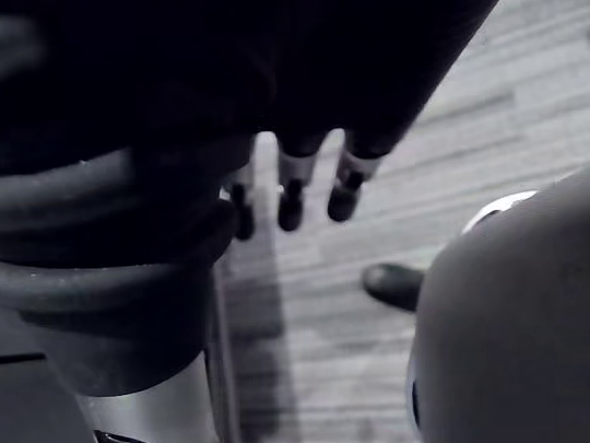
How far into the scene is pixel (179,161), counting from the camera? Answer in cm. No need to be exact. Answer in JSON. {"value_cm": 5}
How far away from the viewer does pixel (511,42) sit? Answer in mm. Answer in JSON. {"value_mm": 585}
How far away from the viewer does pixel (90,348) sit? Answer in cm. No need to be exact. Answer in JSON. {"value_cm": 6}
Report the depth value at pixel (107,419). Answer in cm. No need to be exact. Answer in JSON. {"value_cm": 6}
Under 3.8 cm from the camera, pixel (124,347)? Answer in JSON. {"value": false}
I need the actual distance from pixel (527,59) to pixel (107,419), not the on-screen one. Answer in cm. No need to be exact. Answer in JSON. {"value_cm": 72}
